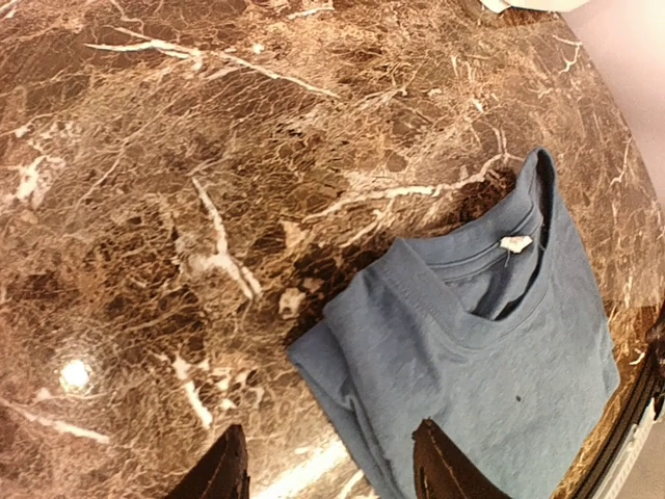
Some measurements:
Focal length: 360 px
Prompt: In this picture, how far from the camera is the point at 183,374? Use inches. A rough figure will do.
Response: 6 in.

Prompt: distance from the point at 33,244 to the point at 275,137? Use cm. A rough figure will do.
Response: 15 cm.

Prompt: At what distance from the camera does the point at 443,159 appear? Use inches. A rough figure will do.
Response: 9 in.

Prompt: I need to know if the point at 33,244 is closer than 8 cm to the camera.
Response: No.

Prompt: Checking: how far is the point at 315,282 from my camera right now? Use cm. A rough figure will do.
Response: 19 cm.

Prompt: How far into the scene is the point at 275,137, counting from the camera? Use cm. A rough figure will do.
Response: 20 cm.

